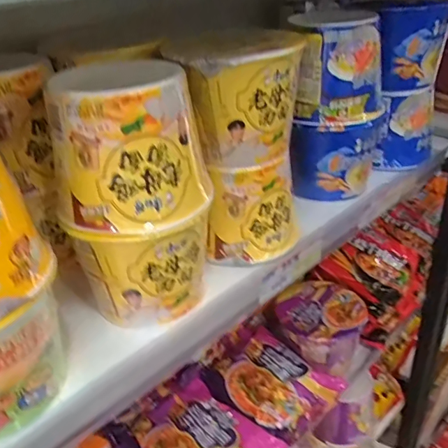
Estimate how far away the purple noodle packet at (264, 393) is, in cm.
66.3
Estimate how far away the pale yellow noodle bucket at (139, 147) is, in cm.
37.3
